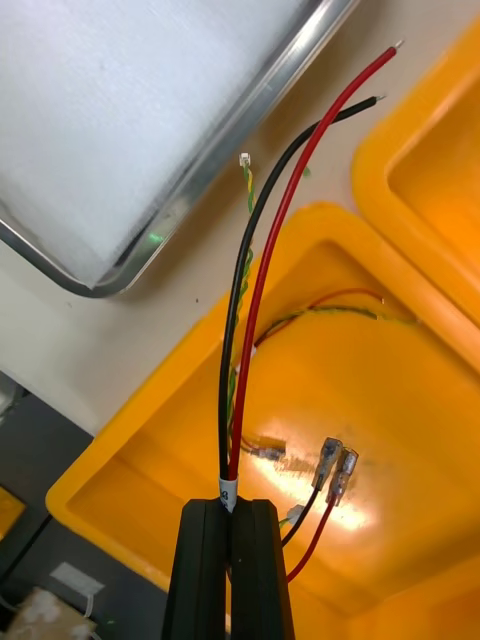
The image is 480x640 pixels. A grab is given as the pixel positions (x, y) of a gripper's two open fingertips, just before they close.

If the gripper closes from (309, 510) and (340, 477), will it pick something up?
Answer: No

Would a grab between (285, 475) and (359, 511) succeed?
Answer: Yes

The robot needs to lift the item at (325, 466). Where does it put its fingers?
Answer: [[297, 486], [351, 503]]

